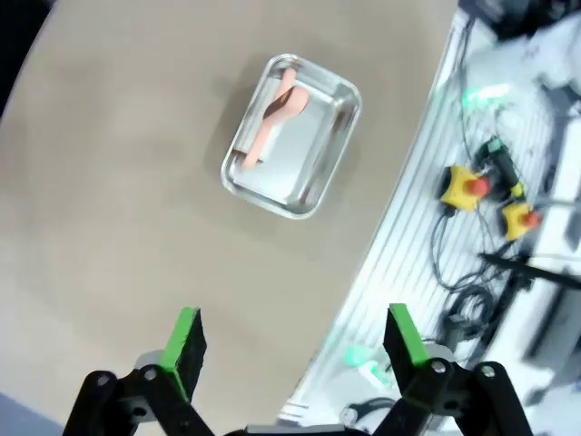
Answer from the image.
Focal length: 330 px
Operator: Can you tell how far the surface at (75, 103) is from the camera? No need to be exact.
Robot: 36 cm
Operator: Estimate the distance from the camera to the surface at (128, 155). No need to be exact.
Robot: 39 cm
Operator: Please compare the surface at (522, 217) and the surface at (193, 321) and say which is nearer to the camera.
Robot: the surface at (193, 321)
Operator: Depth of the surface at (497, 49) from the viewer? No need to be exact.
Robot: 56 cm
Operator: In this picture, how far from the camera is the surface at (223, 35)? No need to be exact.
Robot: 40 cm
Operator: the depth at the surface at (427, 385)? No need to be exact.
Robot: 9 cm
